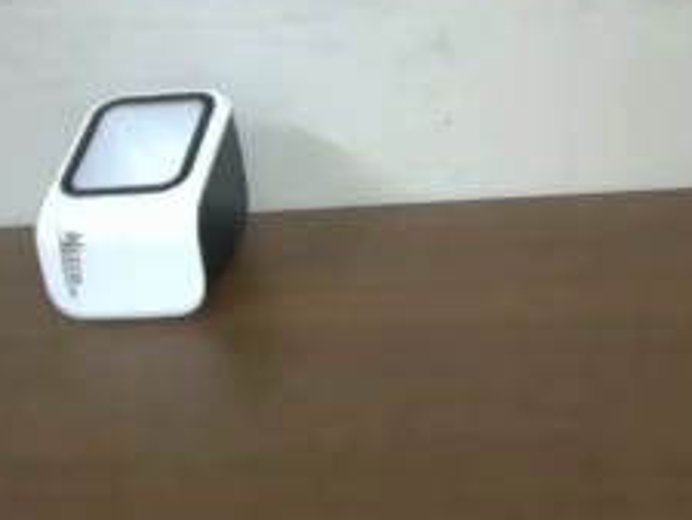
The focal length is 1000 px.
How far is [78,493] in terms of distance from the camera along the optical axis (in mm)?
421

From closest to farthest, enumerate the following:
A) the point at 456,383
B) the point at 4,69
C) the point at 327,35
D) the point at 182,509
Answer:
the point at 182,509 → the point at 456,383 → the point at 327,35 → the point at 4,69

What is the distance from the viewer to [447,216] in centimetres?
61.5

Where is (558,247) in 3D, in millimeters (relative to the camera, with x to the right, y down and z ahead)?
(121, -7, 555)

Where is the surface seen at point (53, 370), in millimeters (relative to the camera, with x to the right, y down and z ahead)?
(-143, 56, 518)

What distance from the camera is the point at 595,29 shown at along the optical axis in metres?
0.574

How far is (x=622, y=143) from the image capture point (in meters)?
0.600

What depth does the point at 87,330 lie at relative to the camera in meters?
0.554

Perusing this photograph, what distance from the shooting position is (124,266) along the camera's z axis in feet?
1.773

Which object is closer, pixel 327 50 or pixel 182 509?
pixel 182 509

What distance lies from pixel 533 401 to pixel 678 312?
10.0 cm

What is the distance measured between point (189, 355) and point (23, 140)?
25.1 centimetres

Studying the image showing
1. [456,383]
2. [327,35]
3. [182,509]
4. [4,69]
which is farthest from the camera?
[4,69]

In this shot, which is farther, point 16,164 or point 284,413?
point 16,164

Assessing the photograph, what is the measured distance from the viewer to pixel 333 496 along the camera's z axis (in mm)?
388

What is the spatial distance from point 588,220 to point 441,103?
11.5cm

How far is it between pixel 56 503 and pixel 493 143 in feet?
1.104

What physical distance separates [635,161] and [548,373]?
21.5 cm

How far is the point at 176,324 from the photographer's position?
54.2cm

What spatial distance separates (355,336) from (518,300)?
8.5 cm

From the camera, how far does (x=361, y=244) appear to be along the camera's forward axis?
23.64 inches

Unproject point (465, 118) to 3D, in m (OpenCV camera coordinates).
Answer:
(0.075, -0.086, 0.614)
